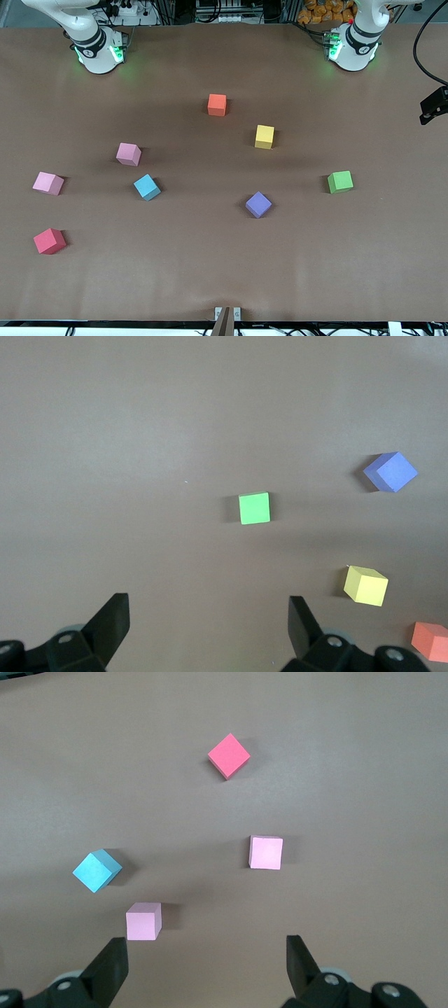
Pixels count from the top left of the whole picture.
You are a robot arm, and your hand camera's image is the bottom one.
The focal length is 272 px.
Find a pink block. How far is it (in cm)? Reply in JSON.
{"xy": [143, 920], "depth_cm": 55.4}
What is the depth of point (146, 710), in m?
0.566
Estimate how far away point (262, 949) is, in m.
0.625
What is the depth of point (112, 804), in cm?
59.1
